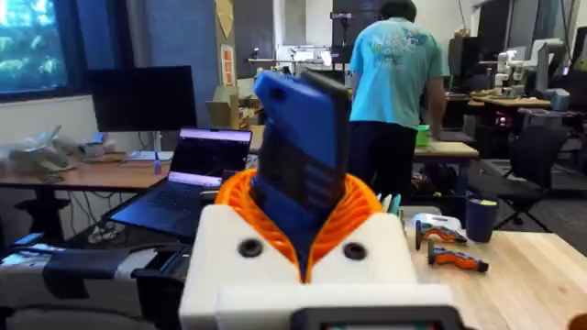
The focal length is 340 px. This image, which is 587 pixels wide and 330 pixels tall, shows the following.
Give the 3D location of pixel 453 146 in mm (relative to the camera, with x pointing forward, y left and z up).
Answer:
(2415, -1122, 101)

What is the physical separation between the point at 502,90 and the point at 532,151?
3.116 m

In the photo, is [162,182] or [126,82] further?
[126,82]

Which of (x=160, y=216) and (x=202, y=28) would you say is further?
(x=202, y=28)

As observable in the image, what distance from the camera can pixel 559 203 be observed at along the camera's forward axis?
3108mm

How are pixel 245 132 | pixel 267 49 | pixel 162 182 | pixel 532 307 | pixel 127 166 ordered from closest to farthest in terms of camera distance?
pixel 532 307, pixel 245 132, pixel 162 182, pixel 127 166, pixel 267 49

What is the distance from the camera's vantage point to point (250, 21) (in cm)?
469.9

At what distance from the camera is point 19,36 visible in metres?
2.316

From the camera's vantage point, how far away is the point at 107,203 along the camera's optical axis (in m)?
2.414

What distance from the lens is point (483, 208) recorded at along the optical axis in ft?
2.663

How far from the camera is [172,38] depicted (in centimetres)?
326.5

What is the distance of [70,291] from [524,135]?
3.114 m

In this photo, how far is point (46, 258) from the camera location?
371 mm

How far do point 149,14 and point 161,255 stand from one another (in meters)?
3.537

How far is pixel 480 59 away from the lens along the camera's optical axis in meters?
5.512

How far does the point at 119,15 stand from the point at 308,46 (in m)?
2.866

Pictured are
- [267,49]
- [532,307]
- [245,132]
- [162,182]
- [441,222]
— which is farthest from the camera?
[267,49]

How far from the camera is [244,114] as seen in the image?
2673 millimetres

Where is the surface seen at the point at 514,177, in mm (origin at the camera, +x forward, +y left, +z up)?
(2890, -1866, -149)

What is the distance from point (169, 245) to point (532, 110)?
4644 millimetres

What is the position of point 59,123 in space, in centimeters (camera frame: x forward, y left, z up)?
(182.2, 129.7, 20.1)

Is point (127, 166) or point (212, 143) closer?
point (212, 143)

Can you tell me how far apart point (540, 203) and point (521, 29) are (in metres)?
3.299
